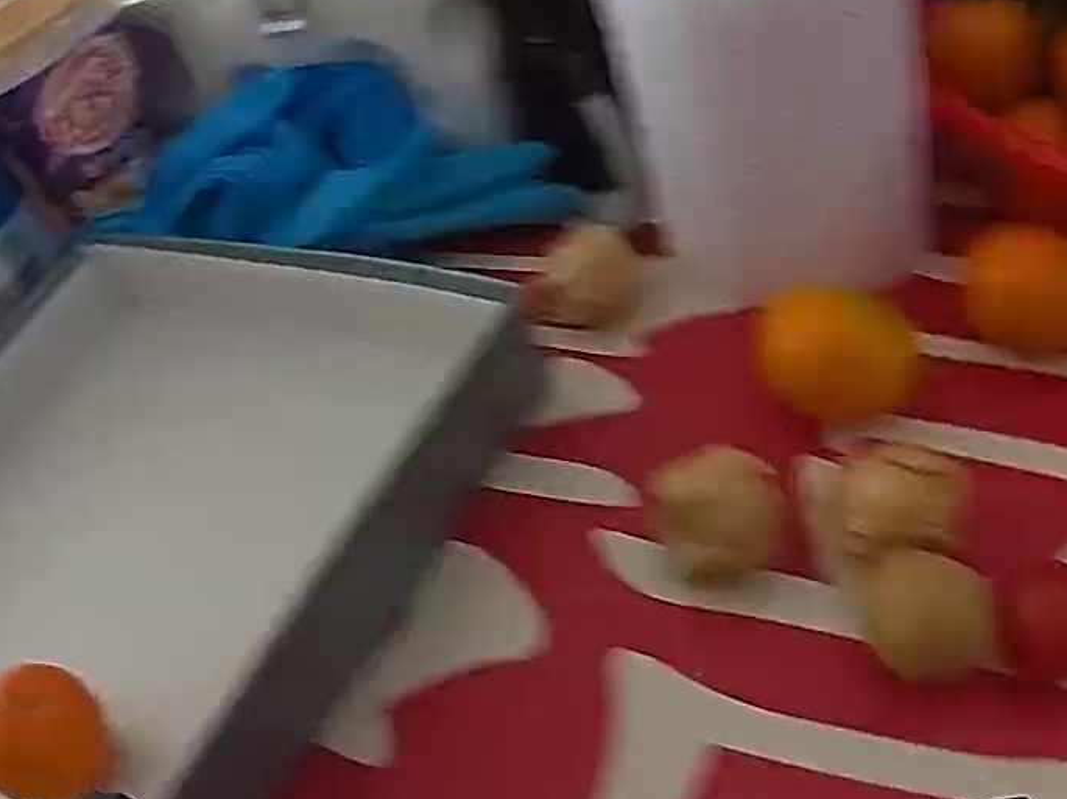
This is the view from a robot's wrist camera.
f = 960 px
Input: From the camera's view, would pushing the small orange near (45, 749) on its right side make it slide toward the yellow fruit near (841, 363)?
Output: no
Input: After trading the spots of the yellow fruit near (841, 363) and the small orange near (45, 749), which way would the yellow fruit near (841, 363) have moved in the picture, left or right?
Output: left
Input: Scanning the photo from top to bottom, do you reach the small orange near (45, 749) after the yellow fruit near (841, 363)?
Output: yes
